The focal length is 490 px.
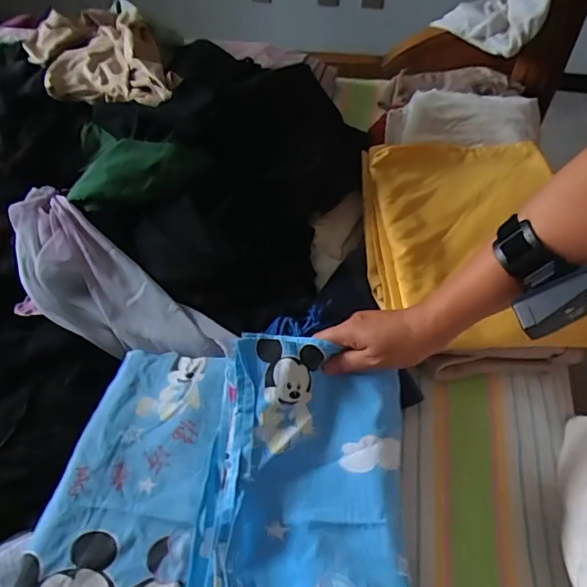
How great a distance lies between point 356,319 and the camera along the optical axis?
1.612ft

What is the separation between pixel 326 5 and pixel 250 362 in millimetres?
2005

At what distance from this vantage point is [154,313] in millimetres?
623

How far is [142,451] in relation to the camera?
1.798ft

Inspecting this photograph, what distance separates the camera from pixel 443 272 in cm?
66.6

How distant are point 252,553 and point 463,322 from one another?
283 millimetres

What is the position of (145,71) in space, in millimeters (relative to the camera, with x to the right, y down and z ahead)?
(-231, -346, 751)

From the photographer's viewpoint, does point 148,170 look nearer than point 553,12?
Yes

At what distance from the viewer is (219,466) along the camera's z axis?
486 mm

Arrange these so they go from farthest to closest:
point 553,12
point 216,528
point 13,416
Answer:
point 553,12, point 13,416, point 216,528

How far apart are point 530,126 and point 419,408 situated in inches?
23.77

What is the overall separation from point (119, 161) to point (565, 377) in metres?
0.660

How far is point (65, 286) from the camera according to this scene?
0.638 meters

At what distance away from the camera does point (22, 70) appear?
90.1 cm

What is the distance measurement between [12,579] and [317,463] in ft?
1.050

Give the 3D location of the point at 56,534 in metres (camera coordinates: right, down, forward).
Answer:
(-0.238, 0.241, 0.492)

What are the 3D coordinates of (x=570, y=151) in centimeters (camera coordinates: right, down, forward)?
(124.1, -63.7, 219.7)

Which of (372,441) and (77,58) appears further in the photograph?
(77,58)

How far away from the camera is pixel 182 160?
2.151 ft

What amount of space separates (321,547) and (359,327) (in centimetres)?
20.3

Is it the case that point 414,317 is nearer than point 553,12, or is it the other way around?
point 414,317

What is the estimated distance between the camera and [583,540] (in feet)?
1.418

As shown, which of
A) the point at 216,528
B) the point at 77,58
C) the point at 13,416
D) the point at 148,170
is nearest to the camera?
the point at 216,528
